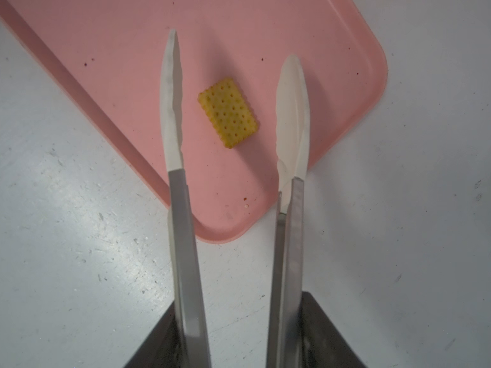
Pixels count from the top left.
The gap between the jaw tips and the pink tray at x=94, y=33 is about 210 mm.
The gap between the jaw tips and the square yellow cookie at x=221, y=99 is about 137 mm.
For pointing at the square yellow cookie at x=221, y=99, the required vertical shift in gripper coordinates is up.
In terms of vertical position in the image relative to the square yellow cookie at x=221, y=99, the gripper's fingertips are further down.
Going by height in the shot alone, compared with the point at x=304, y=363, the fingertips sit higher.
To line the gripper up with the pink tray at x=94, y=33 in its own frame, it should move 110 mm to the left and 113 mm up.
